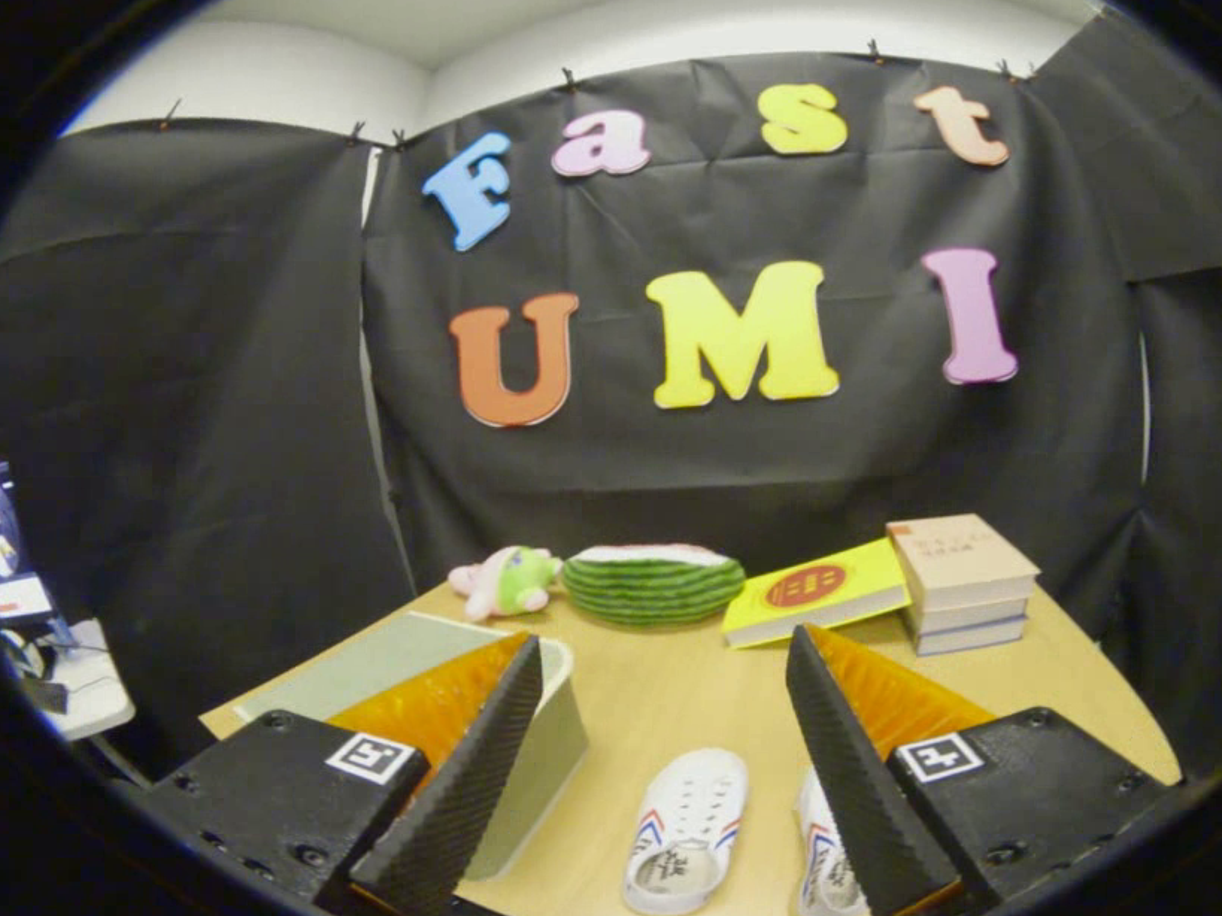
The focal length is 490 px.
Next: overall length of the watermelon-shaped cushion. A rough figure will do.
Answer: 29 centimeters
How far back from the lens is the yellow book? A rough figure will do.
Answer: 66 centimeters
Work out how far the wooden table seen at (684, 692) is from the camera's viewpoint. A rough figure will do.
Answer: 56 centimeters
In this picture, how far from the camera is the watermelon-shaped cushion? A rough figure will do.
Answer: 71 centimeters
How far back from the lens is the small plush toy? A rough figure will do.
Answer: 79 centimeters
